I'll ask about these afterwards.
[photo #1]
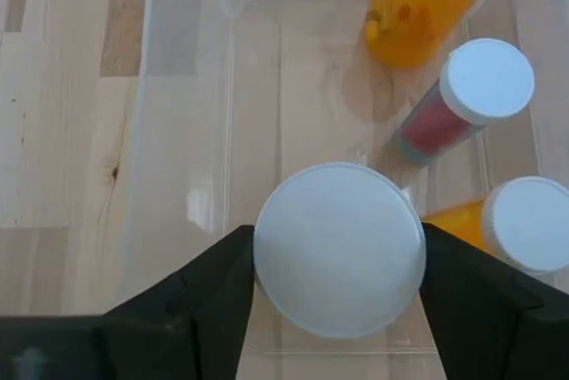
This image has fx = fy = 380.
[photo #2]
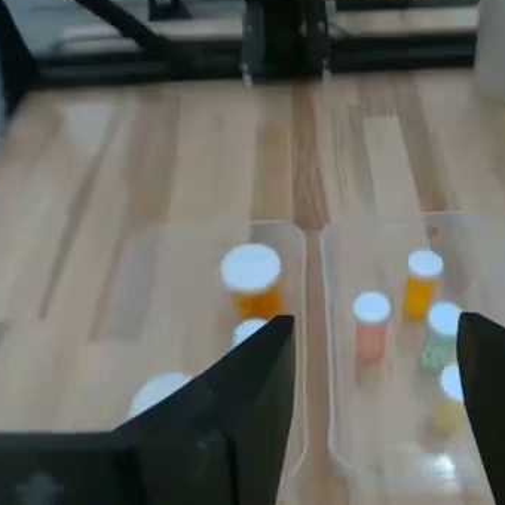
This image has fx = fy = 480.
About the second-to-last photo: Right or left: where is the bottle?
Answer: Right
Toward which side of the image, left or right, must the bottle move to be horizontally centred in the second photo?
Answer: Left
